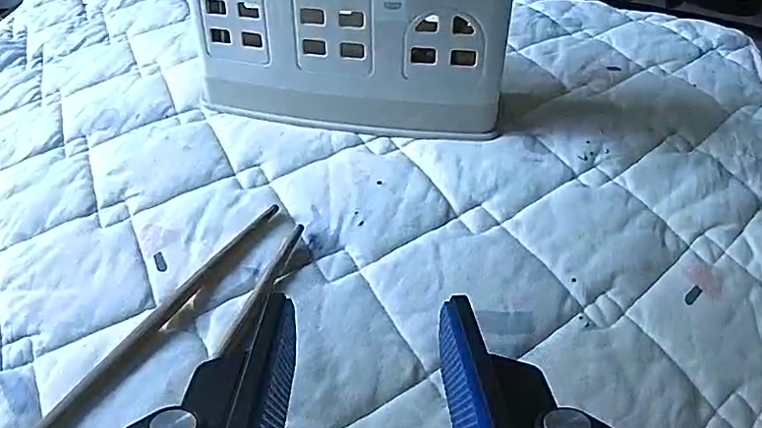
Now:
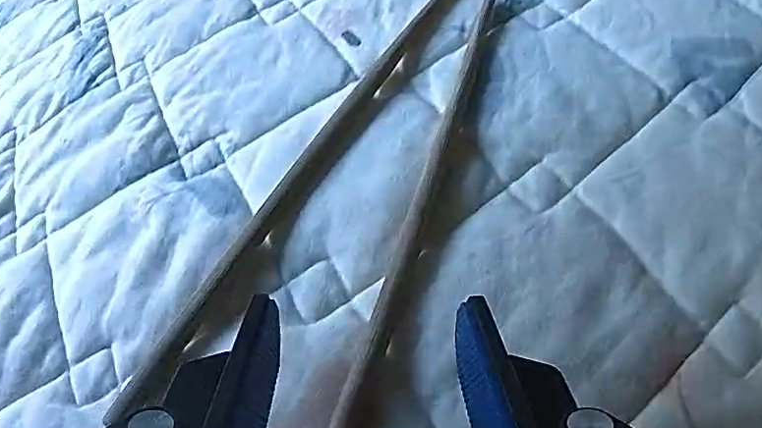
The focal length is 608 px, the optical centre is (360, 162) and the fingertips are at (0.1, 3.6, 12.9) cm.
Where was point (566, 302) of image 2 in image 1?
out of view
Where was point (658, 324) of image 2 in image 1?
out of view
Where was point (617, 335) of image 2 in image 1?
out of view
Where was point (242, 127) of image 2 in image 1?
[53, 332]
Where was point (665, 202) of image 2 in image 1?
out of view
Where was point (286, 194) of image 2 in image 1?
[68, 409]
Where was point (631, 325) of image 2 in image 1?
out of view
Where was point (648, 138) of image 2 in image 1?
[385, 417]
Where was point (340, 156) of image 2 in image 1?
[120, 382]
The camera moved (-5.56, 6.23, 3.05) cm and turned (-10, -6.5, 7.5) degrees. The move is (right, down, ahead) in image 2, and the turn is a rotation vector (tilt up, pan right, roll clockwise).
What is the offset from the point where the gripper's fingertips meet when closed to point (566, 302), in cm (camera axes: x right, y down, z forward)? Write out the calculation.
Match in image 1: out of view, so can't triangulate
Estimated depth ~ 16.0 cm
Right of the camera ~ 5.8 cm
Down from the camera ~ 3.9 cm
Offset = (right, down, depth) - fingertips = (5.8, 3.9, 16.0) - (0.1, 3.6, 12.9) = (5.7, 0.3, 3.1) cm
Would the fingertips close on that exact spot? no
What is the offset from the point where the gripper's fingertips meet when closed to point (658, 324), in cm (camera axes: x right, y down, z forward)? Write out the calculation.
Match in image 1: out of view, so can't triangulate
Estimated depth ~ 14.9 cm
Right of the camera ~ 8.2 cm
Down from the camera ~ 4.5 cm
Offset = (right, down, depth) - fingertips = (8.2, 4.5, 14.9) - (0.1, 3.6, 12.9) = (8.1, 0.9, 2.0) cm
Would the fingertips close on that exact spot? no
